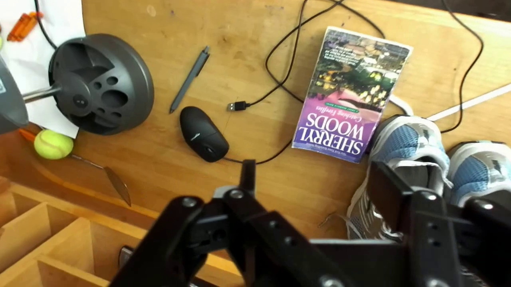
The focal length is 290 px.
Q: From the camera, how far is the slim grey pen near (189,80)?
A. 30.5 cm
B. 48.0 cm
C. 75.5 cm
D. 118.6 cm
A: B
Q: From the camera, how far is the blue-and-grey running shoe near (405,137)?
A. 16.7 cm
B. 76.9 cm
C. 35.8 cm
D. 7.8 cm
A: C
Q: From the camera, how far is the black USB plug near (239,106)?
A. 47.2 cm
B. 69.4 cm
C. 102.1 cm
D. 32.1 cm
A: A
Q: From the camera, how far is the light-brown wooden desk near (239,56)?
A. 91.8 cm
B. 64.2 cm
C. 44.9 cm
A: C
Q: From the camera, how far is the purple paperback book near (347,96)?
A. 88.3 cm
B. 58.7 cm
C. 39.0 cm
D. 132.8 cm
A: C
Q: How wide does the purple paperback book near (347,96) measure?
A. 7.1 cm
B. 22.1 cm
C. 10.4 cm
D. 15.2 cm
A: C
